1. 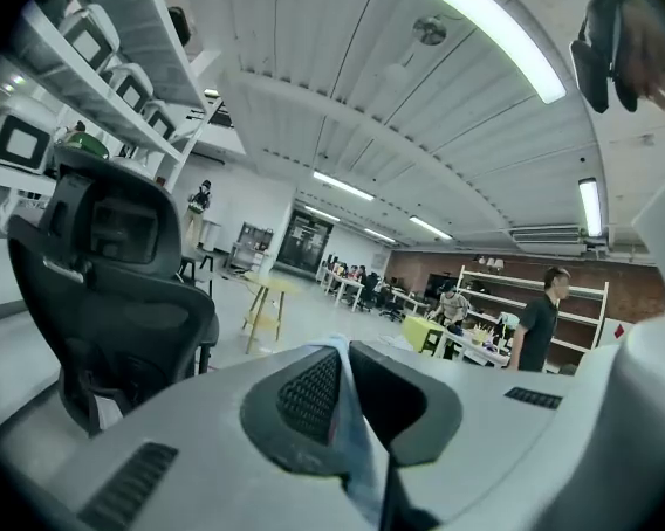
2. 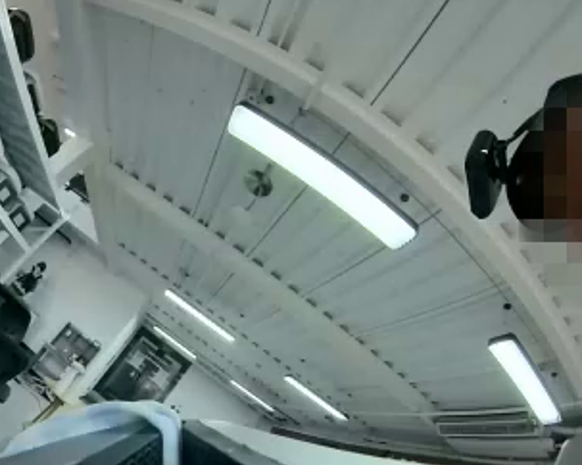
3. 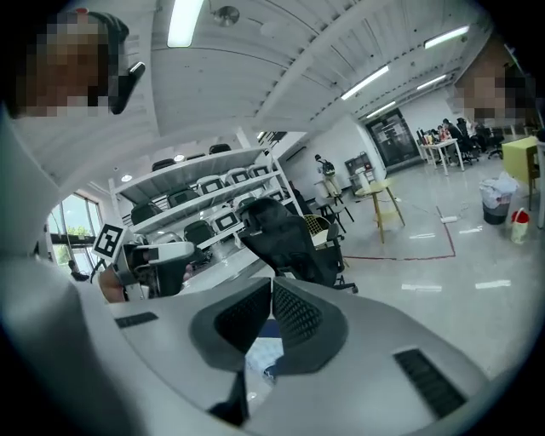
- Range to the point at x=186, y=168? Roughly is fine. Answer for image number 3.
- The point at x=186, y=168 has a depth from the camera of 1.2 m.
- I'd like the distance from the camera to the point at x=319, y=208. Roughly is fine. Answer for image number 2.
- The point at x=319, y=208 lies at roughly 2.4 m from the camera.
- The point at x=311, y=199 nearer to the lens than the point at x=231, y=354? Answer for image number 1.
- Nope
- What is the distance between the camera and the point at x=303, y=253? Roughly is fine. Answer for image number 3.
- From the look of it, the point at x=303, y=253 is 0.8 m from the camera.
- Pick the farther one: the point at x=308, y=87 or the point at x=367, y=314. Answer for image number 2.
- Comparing the point at x=367, y=314 and the point at x=308, y=87, the more distant object is the point at x=367, y=314.
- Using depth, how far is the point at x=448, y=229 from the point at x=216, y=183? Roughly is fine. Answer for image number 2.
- Between the point at x=448, y=229 and the point at x=216, y=183, the distance is 1.9 m.
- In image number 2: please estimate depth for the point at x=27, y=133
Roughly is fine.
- The camera sees the point at x=27, y=133 at a depth of 1.2 m.
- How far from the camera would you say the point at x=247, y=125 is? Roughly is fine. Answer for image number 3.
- Along the camera's viewing axis, the point at x=247, y=125 is 2.3 m out.
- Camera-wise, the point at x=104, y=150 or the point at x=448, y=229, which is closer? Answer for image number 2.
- From the camera's viewpoint, the closer of the point at x=104, y=150 and the point at x=448, y=229 is the point at x=448, y=229.
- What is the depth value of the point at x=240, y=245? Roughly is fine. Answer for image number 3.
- The z-distance from the camera to the point at x=240, y=245 is 2.2 m.
